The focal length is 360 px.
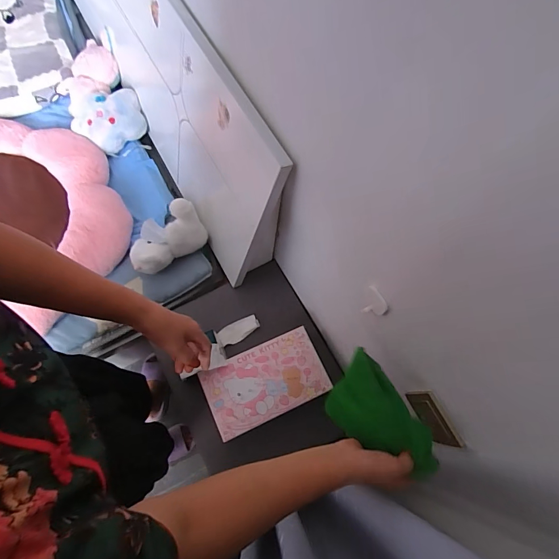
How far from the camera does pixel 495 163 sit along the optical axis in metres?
0.908

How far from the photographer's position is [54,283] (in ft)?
1.364

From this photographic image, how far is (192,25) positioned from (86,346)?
2.631ft

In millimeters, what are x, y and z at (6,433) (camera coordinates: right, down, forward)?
(-190, 108, 241)

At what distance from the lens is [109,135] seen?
1.104 m

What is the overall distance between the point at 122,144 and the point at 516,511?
1.274m

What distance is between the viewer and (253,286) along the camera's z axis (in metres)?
0.994

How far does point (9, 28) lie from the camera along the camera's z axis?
1320 millimetres

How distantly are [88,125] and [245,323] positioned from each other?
0.790 metres

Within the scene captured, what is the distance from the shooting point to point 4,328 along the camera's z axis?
11.54 inches

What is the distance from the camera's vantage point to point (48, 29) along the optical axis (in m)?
1.289

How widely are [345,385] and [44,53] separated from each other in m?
1.492

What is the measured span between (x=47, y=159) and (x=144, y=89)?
1.183ft

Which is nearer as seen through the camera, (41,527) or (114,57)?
(41,527)

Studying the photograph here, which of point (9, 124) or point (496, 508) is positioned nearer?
point (496, 508)

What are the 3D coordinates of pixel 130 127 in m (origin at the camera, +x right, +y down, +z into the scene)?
(-0.466, -0.473, 1.114)

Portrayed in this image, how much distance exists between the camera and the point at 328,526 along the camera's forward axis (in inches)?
25.49

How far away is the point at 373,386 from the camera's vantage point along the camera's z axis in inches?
21.63

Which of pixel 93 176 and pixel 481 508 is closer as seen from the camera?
pixel 481 508

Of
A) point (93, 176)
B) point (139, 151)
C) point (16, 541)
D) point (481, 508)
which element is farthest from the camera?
point (139, 151)

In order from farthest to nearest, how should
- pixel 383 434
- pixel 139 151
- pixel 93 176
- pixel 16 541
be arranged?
pixel 139 151 > pixel 93 176 > pixel 383 434 > pixel 16 541

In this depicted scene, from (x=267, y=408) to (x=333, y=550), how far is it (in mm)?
290

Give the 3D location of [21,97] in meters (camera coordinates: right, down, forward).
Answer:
(-0.879, -0.617, 1.207)
